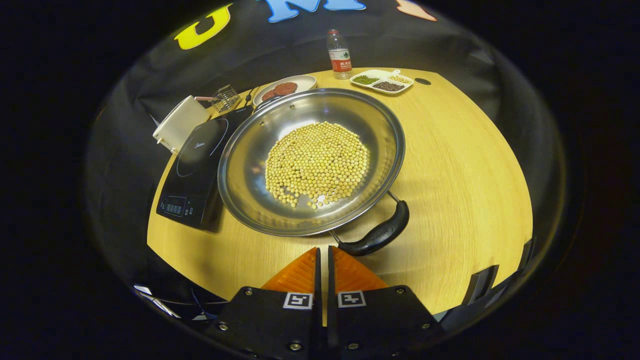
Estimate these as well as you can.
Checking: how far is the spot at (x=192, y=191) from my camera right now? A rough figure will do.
about 0.24m

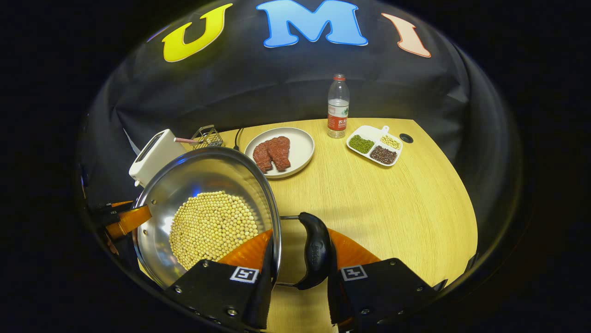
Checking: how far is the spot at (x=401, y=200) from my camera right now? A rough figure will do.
about 0.28m

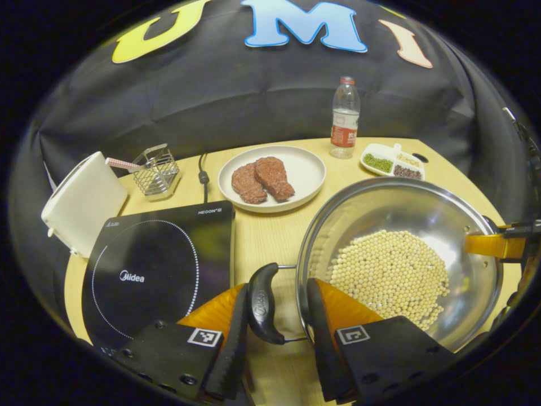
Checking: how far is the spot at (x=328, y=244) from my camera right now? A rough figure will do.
about 0.20m

